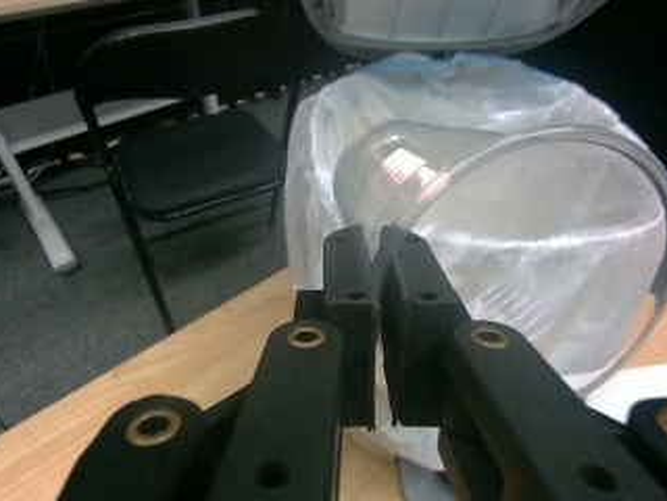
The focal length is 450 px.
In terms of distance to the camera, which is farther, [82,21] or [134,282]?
[82,21]

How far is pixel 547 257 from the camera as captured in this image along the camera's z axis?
0.19 meters

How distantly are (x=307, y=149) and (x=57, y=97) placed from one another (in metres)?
1.70

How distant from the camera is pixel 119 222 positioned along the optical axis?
166.9 cm

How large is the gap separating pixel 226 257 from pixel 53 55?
96.8 centimetres

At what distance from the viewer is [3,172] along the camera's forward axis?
1849mm

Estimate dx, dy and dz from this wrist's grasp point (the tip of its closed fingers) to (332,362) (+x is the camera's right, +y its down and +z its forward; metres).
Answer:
(-0.009, 0.009, -0.047)

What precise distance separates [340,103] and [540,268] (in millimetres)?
188

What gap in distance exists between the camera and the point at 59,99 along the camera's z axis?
1576 millimetres

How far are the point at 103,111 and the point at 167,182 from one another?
0.92 metres

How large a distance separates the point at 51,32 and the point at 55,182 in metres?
0.61

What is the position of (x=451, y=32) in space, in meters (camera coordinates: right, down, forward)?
(0.083, -0.153, 0.318)

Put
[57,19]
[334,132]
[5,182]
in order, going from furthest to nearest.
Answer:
[5,182]
[57,19]
[334,132]

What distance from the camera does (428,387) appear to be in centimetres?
8.2

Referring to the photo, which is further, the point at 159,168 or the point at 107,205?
the point at 107,205

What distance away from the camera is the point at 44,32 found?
1534 mm

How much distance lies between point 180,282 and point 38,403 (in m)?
0.48

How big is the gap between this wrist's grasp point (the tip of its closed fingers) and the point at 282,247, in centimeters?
142.9

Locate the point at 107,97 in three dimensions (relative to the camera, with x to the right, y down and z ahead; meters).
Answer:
(-0.394, -0.267, 0.781)

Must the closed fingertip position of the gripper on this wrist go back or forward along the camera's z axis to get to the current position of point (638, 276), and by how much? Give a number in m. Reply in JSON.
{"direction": "forward", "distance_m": 0.104}

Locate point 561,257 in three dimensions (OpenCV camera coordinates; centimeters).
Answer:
(9.6, 0.3, 19.1)

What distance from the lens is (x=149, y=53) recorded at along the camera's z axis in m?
0.74

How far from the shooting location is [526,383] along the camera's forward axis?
0.06m

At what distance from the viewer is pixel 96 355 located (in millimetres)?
1220

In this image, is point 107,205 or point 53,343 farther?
point 107,205

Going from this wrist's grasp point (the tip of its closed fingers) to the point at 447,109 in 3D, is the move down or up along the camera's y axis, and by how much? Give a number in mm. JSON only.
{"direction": "up", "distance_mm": 112}

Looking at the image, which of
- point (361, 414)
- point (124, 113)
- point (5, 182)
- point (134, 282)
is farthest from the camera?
point (5, 182)
